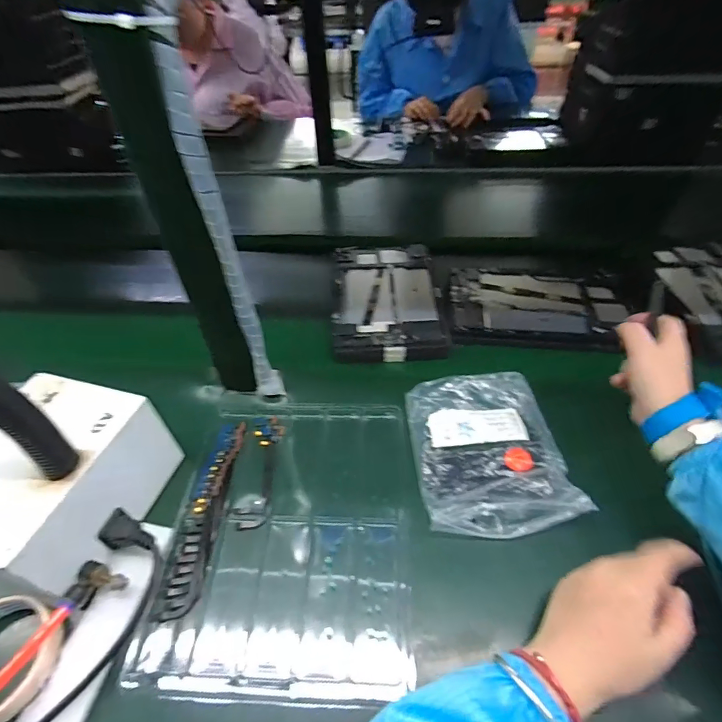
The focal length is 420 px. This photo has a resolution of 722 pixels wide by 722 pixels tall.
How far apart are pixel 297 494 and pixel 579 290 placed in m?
0.484

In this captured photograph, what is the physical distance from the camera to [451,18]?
91.4cm

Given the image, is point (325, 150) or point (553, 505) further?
point (325, 150)

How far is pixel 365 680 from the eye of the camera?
0.318 metres

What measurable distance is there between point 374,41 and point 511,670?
4.587 ft

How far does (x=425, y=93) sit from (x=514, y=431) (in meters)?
1.112

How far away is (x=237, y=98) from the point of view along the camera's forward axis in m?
1.170

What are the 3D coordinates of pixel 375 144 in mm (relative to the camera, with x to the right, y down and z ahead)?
(37, -545, 1060)

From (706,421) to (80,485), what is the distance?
499 millimetres

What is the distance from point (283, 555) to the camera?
1.248 ft

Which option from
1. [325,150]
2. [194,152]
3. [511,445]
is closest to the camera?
[194,152]

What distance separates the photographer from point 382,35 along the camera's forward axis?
1143 mm

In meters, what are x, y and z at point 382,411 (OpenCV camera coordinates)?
(0.025, 0.058, 0.489)

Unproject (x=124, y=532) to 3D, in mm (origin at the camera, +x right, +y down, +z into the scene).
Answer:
(-206, 149, 367)

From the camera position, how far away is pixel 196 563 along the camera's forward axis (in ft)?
1.238

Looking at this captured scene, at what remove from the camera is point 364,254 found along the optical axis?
0.704m

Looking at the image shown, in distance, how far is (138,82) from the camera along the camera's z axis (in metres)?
0.275

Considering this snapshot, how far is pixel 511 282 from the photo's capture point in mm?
623

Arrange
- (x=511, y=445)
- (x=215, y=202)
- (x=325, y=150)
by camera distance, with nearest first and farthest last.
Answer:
(x=215, y=202), (x=511, y=445), (x=325, y=150)

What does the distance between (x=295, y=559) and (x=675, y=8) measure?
1070 millimetres

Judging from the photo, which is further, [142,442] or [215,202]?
[142,442]

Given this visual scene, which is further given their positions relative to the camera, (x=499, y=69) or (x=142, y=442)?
(x=499, y=69)

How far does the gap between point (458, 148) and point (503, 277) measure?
53.3cm
